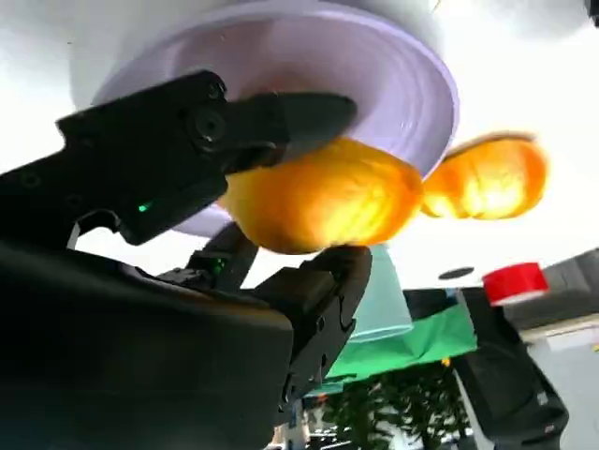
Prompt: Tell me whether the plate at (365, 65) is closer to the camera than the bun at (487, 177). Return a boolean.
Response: True

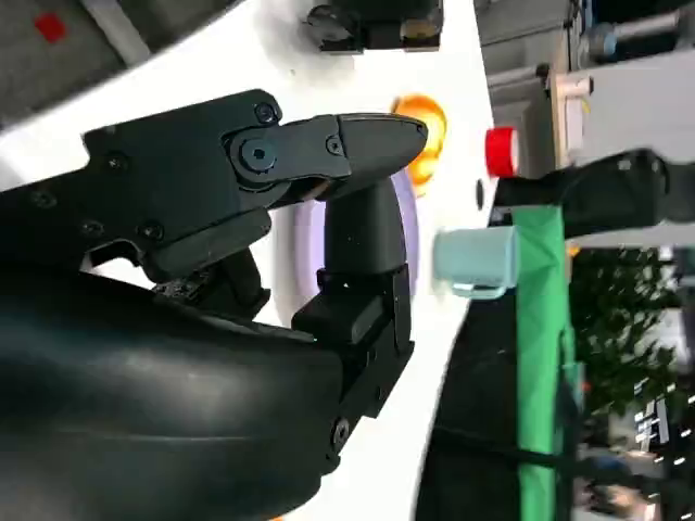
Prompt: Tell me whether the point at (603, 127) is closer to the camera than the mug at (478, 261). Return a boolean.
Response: False

